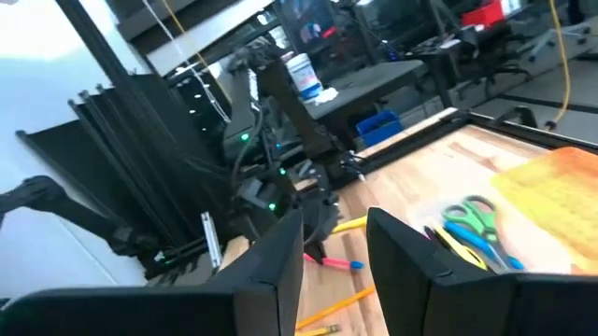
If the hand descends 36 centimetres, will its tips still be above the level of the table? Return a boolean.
false
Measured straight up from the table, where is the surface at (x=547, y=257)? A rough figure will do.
2 centimetres
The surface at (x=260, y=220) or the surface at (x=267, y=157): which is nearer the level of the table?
the surface at (x=260, y=220)
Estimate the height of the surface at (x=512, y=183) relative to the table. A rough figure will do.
2 centimetres
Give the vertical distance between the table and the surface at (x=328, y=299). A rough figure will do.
0 centimetres
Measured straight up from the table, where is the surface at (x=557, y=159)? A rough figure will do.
3 centimetres
